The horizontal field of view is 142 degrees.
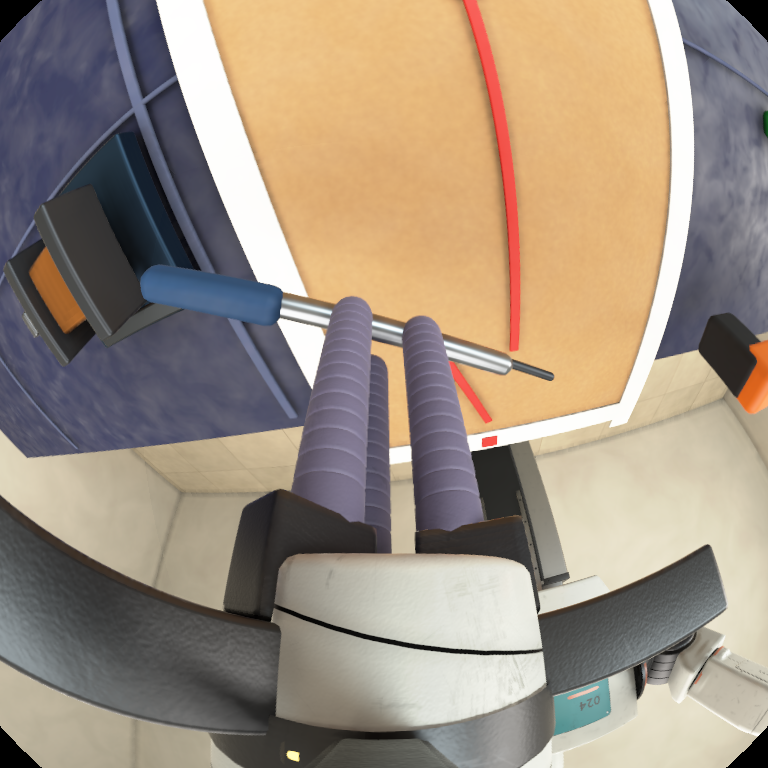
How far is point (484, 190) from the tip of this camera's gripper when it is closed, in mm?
114

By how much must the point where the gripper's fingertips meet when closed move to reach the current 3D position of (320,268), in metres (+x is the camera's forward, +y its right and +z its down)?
(0.054, -0.041, -0.053)

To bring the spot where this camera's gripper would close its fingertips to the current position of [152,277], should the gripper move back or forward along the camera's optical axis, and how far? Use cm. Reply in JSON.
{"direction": "back", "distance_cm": 3.9}

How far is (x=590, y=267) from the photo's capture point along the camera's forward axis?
0.185m

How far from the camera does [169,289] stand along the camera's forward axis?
0.103m

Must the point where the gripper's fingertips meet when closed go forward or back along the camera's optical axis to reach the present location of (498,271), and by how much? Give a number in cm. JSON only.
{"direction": "forward", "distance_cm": 5.5}

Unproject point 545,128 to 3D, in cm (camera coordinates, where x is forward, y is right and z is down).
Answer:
(12.3, 9.7, -15.3)

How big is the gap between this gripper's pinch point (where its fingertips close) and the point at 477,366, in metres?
0.047

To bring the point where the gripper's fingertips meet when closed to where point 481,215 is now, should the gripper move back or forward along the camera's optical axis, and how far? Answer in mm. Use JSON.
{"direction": "forward", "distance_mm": 28}

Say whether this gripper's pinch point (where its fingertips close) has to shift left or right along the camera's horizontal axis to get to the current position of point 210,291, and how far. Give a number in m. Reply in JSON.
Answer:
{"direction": "left", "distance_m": 0.068}

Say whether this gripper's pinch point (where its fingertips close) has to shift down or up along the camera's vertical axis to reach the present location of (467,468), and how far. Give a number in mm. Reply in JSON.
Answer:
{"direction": "down", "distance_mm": 45}

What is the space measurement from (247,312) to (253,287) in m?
0.010

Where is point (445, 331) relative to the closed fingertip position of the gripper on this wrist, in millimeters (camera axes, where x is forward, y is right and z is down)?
(89, 48, -16)

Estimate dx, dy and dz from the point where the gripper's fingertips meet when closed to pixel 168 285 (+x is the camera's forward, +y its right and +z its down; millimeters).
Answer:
(-37, -88, -17)

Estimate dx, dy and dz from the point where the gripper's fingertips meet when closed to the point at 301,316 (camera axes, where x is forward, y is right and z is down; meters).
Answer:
(-0.018, -0.032, -0.004)

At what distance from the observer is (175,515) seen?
1980 millimetres

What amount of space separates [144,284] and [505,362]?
16.8 centimetres

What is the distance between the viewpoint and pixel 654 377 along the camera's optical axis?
1.277 m

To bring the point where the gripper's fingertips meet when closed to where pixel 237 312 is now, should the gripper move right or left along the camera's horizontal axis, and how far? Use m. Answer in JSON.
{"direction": "left", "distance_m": 0.057}
